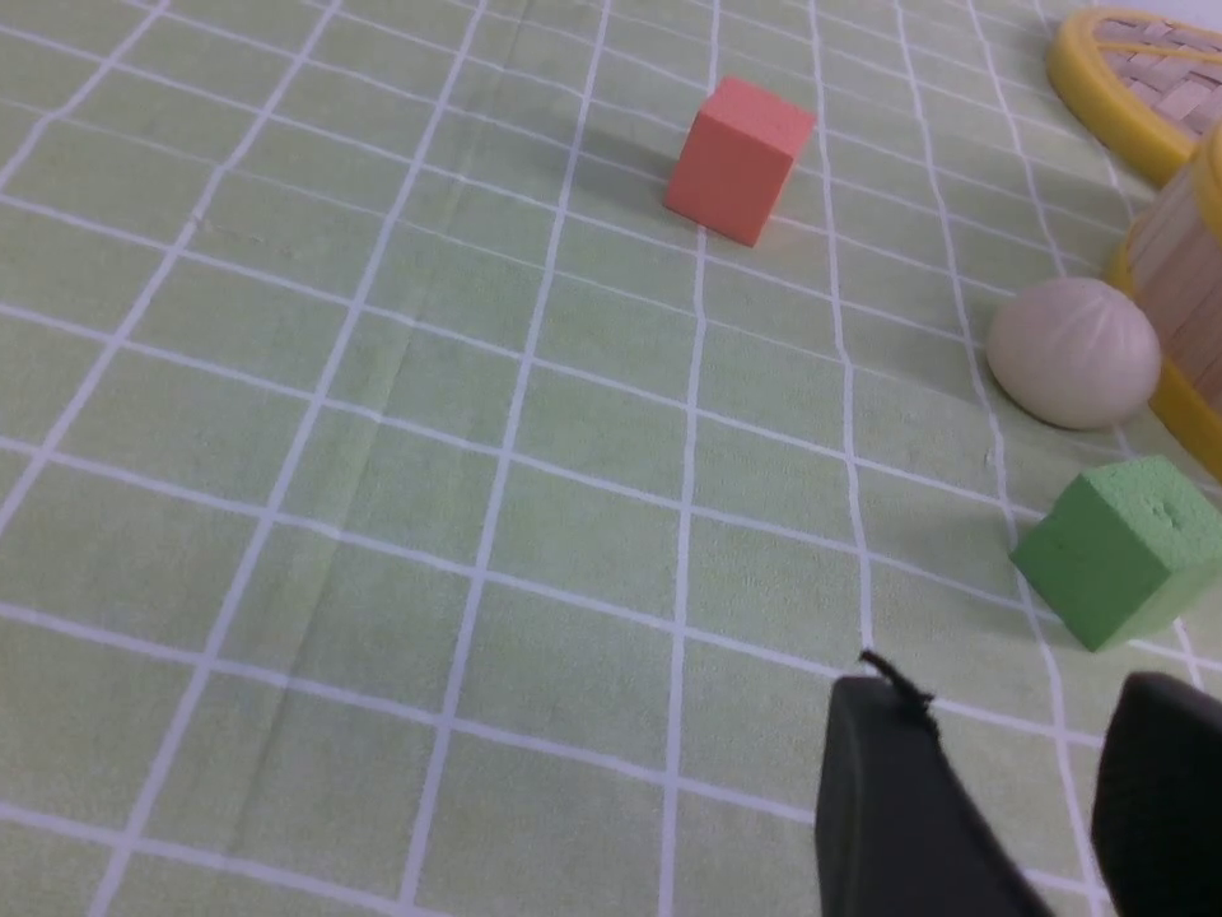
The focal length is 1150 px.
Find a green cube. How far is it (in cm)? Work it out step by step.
Pixel: (1130, 549)
Edge pixels: (1055, 615), (1194, 484)
Apparent size = sqrt((1194 - 1055)^2 + (615 - 484)^2) = 191 px
Physical size: about 5.0 cm
Depth = focal length * physical size / apparent size = 1150 * 5.0 / 191 = 30.1 cm
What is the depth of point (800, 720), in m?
0.270
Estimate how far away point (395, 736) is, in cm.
23.7
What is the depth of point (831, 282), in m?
0.407
